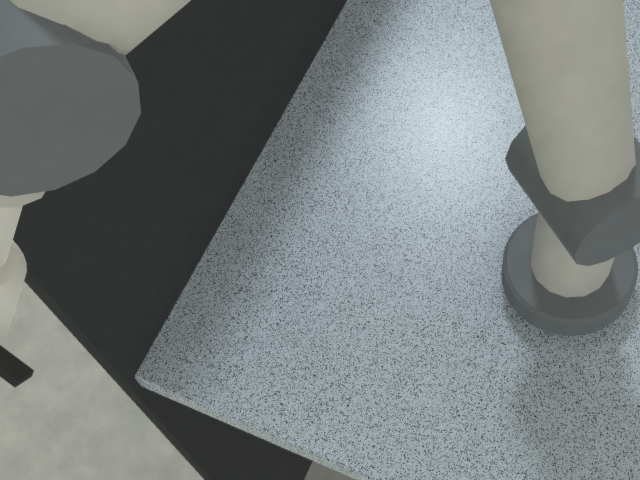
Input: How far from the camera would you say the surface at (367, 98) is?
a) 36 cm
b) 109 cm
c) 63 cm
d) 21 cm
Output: b)
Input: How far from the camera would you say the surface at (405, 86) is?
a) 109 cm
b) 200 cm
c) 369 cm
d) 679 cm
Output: a)
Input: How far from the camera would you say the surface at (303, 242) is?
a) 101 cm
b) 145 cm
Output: a)
